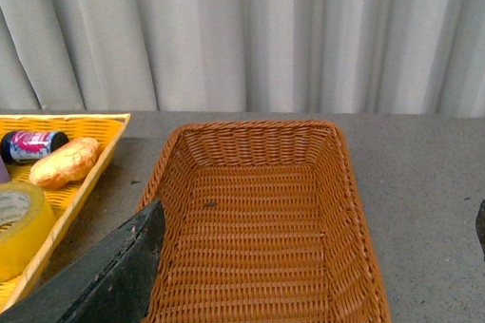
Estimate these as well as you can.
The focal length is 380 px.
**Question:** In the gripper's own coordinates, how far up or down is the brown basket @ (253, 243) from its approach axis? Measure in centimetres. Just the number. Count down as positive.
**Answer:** 25.9

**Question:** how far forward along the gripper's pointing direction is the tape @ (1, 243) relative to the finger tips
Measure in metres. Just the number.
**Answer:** 0.188

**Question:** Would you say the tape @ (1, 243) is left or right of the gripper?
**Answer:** left

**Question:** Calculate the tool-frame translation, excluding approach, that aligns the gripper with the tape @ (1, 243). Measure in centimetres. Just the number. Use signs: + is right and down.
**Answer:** [-28.9, 22.1]

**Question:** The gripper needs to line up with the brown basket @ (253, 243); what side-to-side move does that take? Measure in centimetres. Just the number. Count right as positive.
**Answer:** -4.1

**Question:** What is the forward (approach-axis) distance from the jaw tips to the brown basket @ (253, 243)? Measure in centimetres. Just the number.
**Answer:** 22.5

